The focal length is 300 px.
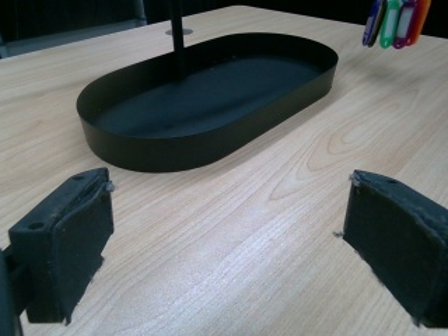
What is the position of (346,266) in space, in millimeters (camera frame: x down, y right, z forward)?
(53, 65, 169)

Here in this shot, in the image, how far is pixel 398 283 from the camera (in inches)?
3.09

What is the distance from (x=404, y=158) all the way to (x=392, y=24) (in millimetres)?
179

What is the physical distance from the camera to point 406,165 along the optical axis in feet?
0.785

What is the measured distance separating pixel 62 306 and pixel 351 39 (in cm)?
54.4

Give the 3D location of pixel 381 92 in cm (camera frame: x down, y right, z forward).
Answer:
(-8.3, 16.9, 34.2)

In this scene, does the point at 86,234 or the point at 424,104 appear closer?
the point at 86,234

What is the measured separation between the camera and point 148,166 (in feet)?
0.732

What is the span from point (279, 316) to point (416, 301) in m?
0.085

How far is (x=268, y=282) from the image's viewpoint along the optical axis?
16.0cm

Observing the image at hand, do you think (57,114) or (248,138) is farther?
(57,114)

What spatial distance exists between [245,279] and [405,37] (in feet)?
1.067

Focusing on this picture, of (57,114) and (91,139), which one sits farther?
(57,114)

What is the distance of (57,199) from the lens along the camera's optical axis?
0.234ft

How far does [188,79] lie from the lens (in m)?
0.360

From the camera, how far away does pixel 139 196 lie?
207 millimetres

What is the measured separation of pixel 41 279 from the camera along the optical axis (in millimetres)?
63
